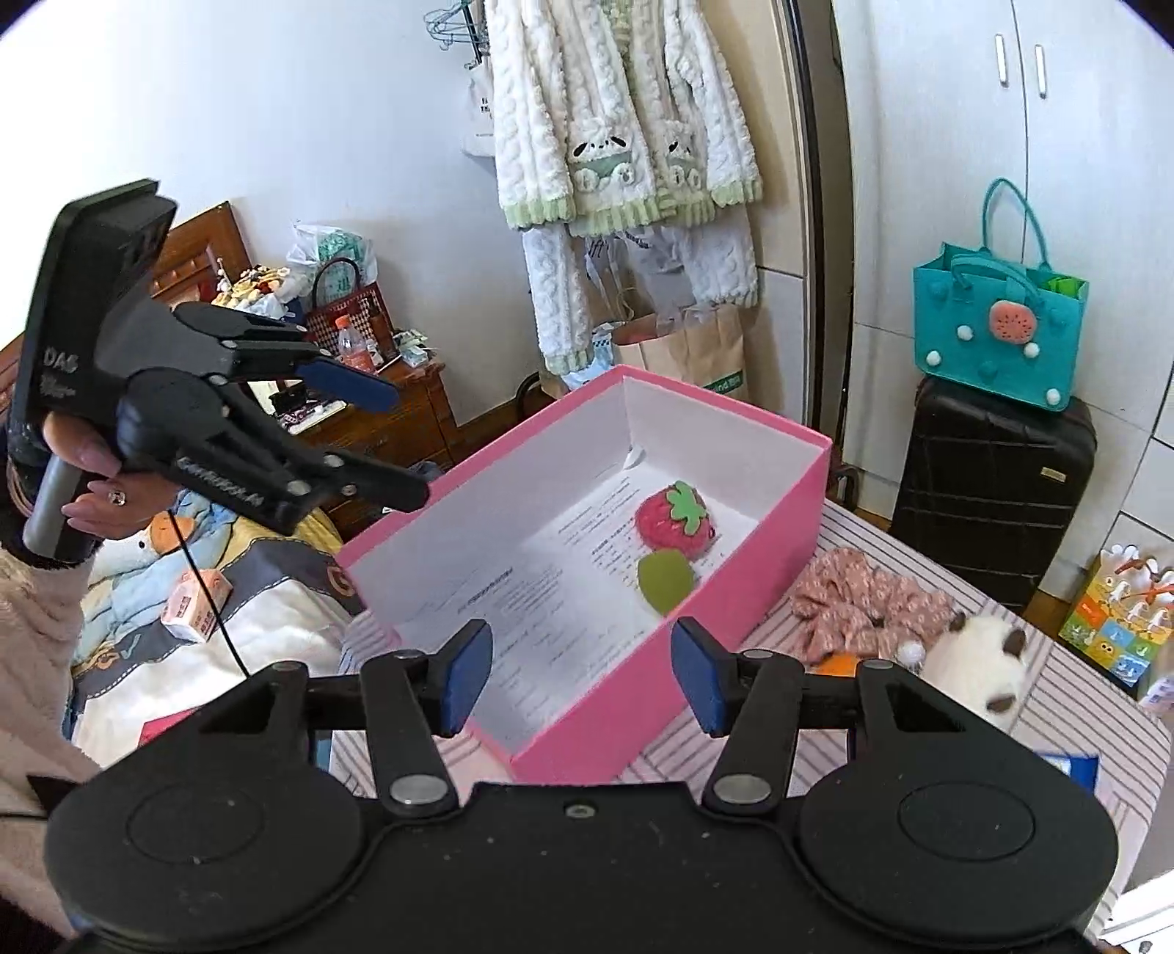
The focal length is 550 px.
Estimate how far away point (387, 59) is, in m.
0.994
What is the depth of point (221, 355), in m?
0.199
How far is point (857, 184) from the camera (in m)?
0.804
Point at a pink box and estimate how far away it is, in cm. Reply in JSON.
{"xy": [523, 538], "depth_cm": 46.6}
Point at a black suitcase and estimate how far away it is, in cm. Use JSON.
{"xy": [996, 472], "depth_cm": 71.2}
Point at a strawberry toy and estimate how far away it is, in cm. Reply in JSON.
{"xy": [674, 518], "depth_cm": 41.0}
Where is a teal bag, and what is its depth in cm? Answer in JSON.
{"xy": [996, 326], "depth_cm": 61.3}
